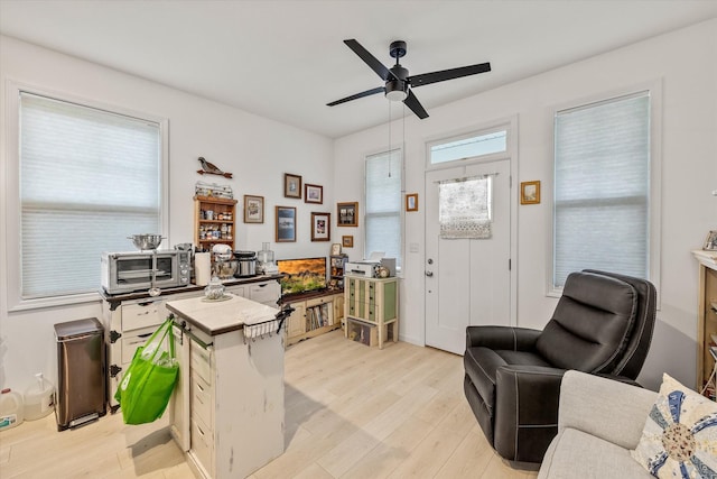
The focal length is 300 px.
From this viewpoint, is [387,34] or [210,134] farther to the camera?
[210,134]

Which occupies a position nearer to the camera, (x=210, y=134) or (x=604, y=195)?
(x=604, y=195)

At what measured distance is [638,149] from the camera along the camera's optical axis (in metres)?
2.43

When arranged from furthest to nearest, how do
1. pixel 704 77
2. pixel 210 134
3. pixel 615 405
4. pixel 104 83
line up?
pixel 210 134, pixel 104 83, pixel 704 77, pixel 615 405

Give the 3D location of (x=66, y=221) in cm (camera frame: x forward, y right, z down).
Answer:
(257, -248, -15)

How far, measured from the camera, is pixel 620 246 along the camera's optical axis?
2.53 meters

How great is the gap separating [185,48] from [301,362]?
10.1 ft

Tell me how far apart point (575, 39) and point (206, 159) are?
3594 mm

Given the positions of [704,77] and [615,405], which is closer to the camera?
[615,405]

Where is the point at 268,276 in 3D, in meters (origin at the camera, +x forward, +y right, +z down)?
(3.41, -1.02, 0.42)

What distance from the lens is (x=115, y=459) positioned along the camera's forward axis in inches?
74.7

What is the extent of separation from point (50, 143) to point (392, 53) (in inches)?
114

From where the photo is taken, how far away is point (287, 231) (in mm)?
4191

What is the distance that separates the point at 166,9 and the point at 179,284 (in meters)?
2.12

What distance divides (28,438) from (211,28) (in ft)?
10.3

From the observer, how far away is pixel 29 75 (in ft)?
7.82

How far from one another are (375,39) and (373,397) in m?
2.90

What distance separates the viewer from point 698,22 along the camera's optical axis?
218cm

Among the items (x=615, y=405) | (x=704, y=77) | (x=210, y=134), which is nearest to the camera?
(x=615, y=405)

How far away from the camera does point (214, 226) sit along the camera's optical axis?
3453mm

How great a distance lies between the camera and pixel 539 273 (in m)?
2.90

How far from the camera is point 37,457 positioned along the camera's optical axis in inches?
75.4

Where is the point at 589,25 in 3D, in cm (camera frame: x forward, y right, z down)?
(218, 166, -154)
